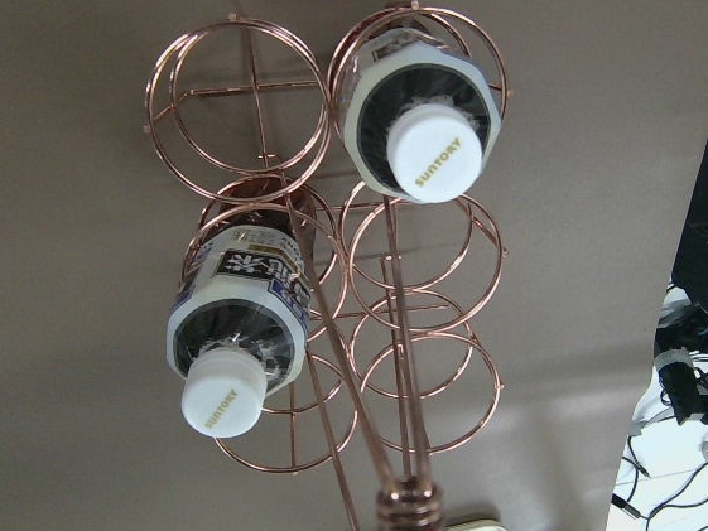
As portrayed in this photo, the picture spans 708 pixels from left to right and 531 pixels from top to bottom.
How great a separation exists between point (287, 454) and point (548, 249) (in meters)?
0.319

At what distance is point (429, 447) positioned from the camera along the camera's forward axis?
1.992ft

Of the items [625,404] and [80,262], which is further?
[625,404]

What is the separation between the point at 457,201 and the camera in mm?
443

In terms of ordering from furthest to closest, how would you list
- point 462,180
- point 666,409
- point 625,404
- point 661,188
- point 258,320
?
point 666,409 → point 625,404 → point 661,188 → point 258,320 → point 462,180

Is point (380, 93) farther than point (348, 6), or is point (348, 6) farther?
point (348, 6)

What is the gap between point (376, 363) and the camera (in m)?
0.525

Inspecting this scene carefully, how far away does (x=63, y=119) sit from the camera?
1.230ft

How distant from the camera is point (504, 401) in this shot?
1.929 ft

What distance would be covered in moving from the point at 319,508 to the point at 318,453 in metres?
0.088

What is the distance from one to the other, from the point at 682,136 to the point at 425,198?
306 mm

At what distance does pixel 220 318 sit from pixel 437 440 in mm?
415

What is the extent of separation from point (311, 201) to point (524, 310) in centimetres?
22.7

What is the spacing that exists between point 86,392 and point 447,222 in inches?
13.10

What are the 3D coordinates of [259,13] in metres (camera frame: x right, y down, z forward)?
(-0.057, -0.153, 0.356)

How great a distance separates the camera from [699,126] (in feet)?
1.442

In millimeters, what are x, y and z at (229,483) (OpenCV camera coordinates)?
(-125, 218, 596)

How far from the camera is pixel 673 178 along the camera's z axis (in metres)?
0.463

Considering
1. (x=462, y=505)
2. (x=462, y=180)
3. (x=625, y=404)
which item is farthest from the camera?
(x=462, y=505)

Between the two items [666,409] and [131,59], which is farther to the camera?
[666,409]

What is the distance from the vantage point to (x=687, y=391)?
730 mm

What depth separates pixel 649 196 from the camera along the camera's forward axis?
1.540ft

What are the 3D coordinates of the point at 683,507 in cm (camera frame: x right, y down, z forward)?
(60.8, 44.8, 107.1)
